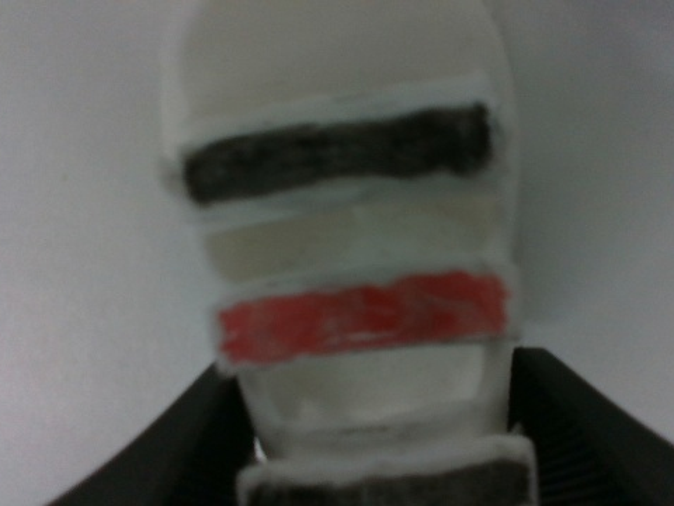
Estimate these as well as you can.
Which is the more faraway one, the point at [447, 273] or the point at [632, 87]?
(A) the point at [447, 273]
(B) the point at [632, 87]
(B) the point at [632, 87]
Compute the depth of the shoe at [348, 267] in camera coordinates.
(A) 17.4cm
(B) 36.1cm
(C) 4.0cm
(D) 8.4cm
(D) 8.4cm
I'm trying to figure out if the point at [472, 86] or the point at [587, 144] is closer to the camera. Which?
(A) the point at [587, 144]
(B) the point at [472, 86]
(B) the point at [472, 86]
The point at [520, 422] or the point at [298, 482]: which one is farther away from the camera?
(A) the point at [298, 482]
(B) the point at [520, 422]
(B) the point at [520, 422]
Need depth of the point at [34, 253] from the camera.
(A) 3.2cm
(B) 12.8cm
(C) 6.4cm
(B) 12.8cm
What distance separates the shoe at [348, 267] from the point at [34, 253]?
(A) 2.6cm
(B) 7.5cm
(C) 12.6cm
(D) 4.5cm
(B) 7.5cm
